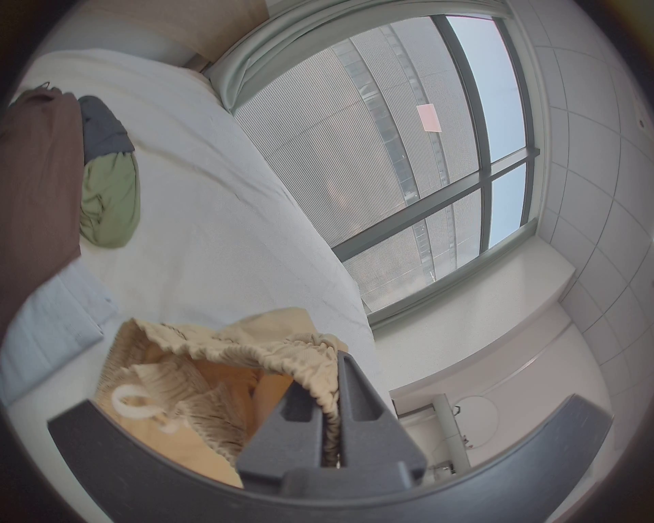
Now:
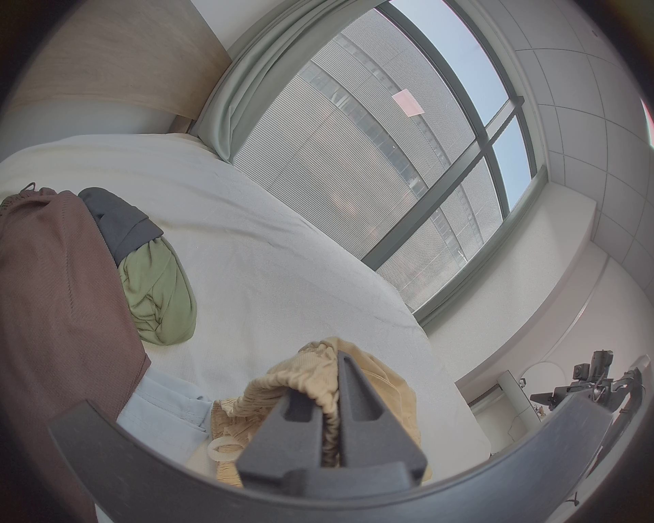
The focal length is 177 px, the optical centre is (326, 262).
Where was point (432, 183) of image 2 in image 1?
[424, 196]
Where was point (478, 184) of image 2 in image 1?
[467, 213]
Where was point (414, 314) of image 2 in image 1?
[368, 315]
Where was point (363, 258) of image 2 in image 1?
[334, 247]
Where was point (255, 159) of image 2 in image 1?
[257, 118]
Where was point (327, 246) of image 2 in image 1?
[299, 222]
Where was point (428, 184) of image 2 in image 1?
[421, 198]
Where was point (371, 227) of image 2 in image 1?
[350, 219]
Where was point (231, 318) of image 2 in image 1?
[166, 244]
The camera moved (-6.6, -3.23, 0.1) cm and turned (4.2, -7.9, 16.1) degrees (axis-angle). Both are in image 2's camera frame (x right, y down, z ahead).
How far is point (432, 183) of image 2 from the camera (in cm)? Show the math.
Match in image 1: (424, 196)
Lens distortion: too large to triangulate
Depth ≈ 129.1 cm
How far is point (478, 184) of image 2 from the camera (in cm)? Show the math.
Match in image 1: (467, 213)
Lens distortion: too large to triangulate
Depth ≈ 125.6 cm
